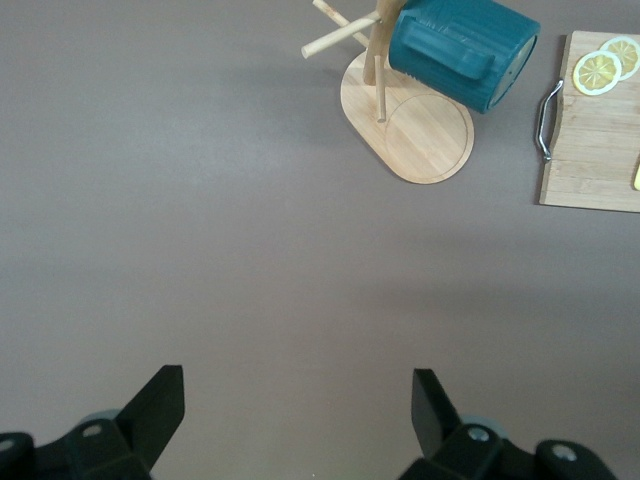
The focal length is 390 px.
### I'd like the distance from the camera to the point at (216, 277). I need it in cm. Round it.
~62 centimeters

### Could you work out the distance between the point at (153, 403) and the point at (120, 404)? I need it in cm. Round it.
~65 centimeters

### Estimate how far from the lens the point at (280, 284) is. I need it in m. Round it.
~0.62 meters

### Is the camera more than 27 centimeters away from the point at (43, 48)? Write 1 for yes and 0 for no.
1

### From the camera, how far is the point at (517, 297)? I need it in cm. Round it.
~60 centimeters

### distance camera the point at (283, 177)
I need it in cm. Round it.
~59 centimeters

